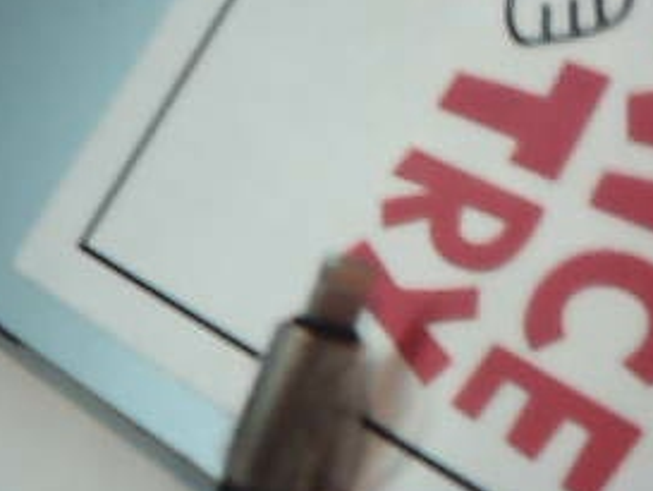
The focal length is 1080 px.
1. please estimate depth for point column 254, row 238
Maybe 4.9 in.
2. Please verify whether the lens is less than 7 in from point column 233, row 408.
yes
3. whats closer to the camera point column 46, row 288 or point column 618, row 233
Point column 618, row 233.
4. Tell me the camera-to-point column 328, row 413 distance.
I'd say 4.2 in.
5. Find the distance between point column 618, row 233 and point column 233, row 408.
~1.7 in
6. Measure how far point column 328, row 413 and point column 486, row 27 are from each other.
Somewhere around 1.8 in.
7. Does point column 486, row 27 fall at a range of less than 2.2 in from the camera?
no
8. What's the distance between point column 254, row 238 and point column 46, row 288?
It's about 1.2 in.
